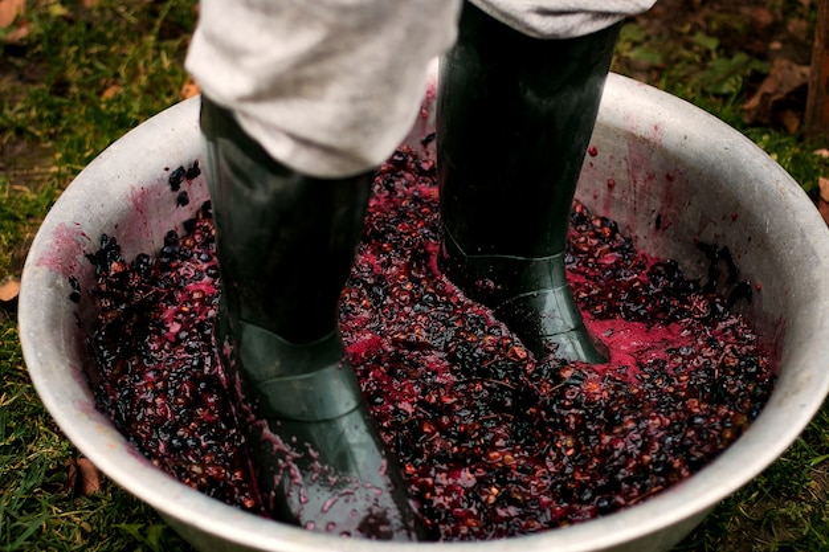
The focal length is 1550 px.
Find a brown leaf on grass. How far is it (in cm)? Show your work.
Position in the image: (776, 95)
Edge pixels: (760, 122), (796, 64)
Apparent span = √((796 − 760)² + (122 − 64)²) = 68 px
True span ≈ 7.9 cm
Distance = focal length × true span / apparent span = 1550 × 7.9 / 68 = 180.1 cm
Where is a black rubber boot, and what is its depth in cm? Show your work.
Position in the image: (297, 336)
Edge pixels: (225, 110), (344, 531)
Apparent span = √((344 − 225)² + (531 − 110)²) = 437 px
True span ≈ 32.0 cm
Distance = focal length × true span / apparent span = 1550 × 32.0 / 437 = 113.5 cm
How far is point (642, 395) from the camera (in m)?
1.26
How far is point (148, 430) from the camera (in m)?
1.24
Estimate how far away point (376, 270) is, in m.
1.41
